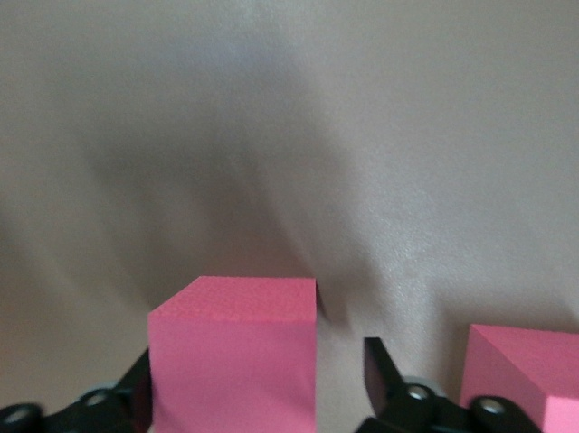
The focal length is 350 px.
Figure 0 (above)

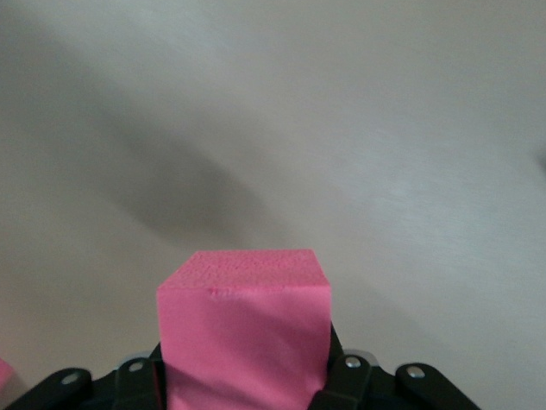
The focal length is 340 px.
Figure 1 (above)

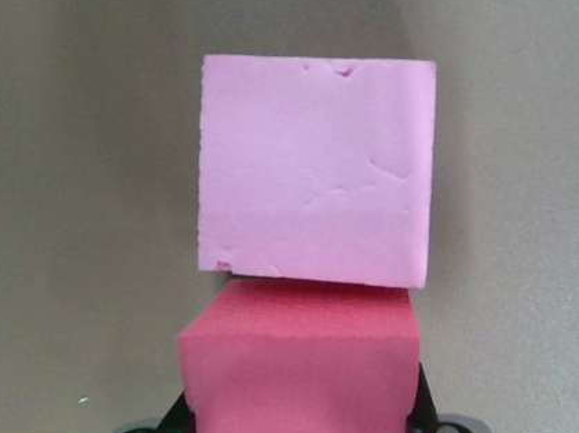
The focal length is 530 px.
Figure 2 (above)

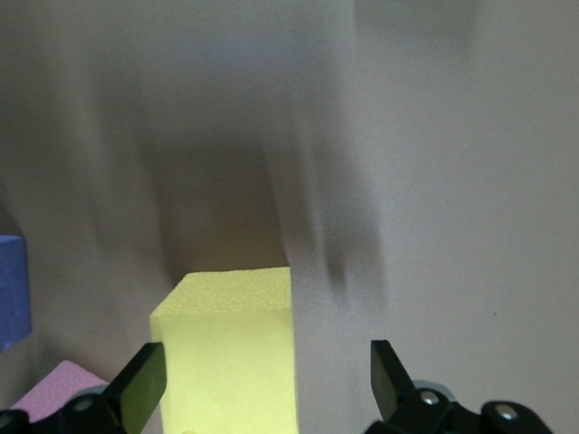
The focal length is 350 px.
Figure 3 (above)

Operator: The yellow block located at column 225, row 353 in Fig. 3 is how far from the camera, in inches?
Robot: The photo places the yellow block located at column 225, row 353 in Fig. 3 at a depth of 5.5 inches.
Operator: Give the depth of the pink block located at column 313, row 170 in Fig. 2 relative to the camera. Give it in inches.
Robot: Seen from the camera, the pink block located at column 313, row 170 in Fig. 2 lies at a depth of 5.6 inches.
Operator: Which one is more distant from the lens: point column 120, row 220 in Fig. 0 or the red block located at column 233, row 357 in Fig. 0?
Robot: Depth comparison of point column 120, row 220 in Fig. 0 and the red block located at column 233, row 357 in Fig. 0: the farther is point column 120, row 220 in Fig. 0.
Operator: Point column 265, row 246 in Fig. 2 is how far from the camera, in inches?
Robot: Relative to the camera, point column 265, row 246 in Fig. 2 sits at a depth of 5.8 inches.
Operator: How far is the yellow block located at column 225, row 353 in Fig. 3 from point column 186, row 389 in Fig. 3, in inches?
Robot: The real-world distance between the yellow block located at column 225, row 353 in Fig. 3 and point column 186, row 389 in Fig. 3 is approximately 0.9 inches.
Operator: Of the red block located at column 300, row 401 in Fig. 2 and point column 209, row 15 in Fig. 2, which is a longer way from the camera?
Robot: Between point column 209, row 15 in Fig. 2 and the red block located at column 300, row 401 in Fig. 2, the one that lies farther from the camera is point column 209, row 15 in Fig. 2.
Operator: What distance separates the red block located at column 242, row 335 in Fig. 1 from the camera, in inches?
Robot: The distance from the camera to the red block located at column 242, row 335 in Fig. 1 is 4.4 inches.
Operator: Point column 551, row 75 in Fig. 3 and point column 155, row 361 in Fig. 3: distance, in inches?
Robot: Taking depth into account, point column 551, row 75 in Fig. 3 and point column 155, row 361 in Fig. 3 are 9.4 inches apart.
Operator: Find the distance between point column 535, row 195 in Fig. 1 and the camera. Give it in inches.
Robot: The range from the camera to point column 535, row 195 in Fig. 1 is 11.1 inches.
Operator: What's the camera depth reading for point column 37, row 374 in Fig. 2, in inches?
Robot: Point column 37, row 374 in Fig. 2 appears at a camera distance of 9.8 inches.
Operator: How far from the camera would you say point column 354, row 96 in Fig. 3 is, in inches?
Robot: Point column 354, row 96 in Fig. 3 sits 7.3 inches from the camera.
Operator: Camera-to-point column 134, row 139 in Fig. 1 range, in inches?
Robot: The z-distance from the camera to point column 134, row 139 in Fig. 1 is 11.8 inches.
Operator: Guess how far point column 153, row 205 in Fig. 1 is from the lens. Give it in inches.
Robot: The camera sees point column 153, row 205 in Fig. 1 at a depth of 12.1 inches.
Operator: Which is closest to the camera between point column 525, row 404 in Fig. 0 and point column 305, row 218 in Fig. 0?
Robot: For point column 525, row 404 in Fig. 0 versus point column 305, row 218 in Fig. 0, closer to the camera is point column 525, row 404 in Fig. 0.
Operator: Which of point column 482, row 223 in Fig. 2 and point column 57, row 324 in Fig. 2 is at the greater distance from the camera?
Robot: Ranking point column 482, row 223 in Fig. 2 and point column 57, row 324 in Fig. 2 by depth, the farther comes out as point column 57, row 324 in Fig. 2.
